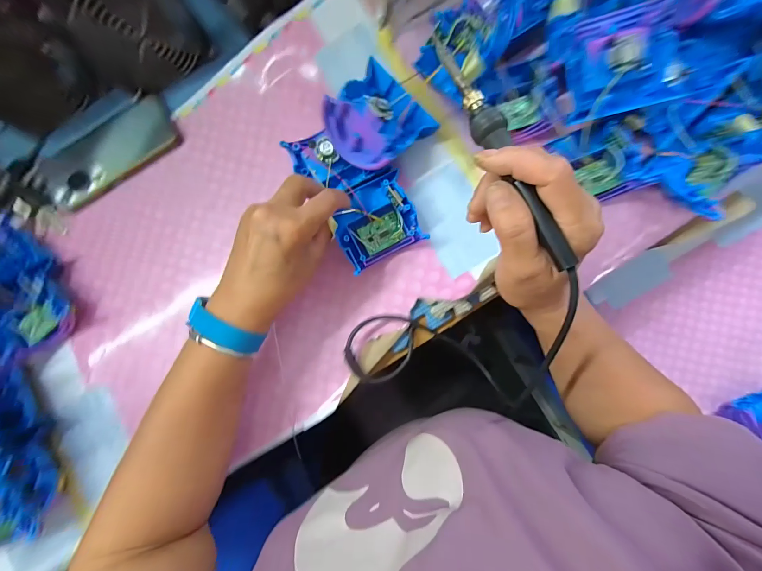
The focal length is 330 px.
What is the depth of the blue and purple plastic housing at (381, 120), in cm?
32.9
